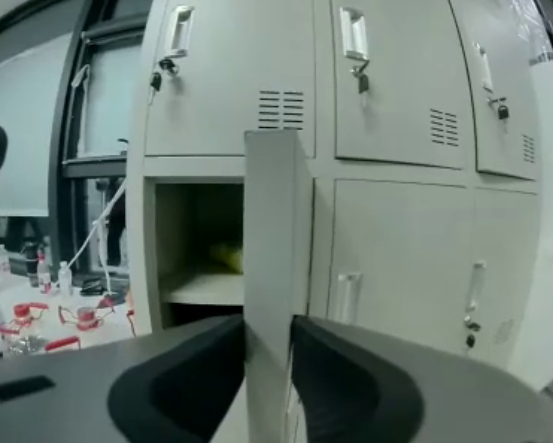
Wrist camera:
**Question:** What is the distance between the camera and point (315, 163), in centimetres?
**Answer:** About 32.2 centimetres from the camera.

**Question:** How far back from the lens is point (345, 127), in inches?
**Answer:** It's about 12.5 inches away.

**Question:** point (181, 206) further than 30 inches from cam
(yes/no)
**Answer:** no

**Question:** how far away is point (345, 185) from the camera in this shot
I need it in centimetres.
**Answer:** Looks like 32.8 centimetres.

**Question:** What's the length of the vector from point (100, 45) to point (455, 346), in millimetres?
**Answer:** Close to 2058 millimetres.

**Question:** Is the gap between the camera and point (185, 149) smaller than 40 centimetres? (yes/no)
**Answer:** yes

